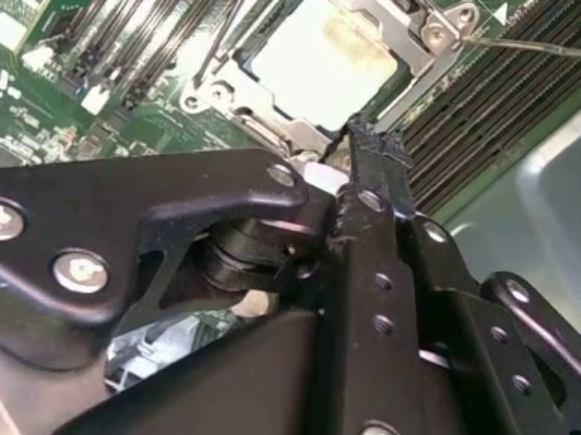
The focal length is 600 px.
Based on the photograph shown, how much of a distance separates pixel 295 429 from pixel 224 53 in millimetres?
175

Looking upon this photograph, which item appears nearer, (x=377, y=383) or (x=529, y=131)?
(x=377, y=383)

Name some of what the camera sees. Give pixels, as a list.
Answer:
- thin wire lever (551, 50)

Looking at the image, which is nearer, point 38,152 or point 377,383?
point 377,383

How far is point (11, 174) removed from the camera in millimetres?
78

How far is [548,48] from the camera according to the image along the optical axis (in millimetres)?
212

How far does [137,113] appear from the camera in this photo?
24.0 cm

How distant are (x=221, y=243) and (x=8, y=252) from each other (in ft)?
0.146

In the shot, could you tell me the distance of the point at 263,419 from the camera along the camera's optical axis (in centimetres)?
6.8

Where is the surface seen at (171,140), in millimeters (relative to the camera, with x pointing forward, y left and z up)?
(246, 48, 32)

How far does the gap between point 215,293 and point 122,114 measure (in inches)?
6.02

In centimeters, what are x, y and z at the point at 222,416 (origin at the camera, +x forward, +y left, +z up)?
(6.6, 0.7, -2.2)

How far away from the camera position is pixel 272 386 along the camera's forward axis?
7.3 cm

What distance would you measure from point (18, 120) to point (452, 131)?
0.175 meters

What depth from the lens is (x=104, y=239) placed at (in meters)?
0.077

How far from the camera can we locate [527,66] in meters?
0.218

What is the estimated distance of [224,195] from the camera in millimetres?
99
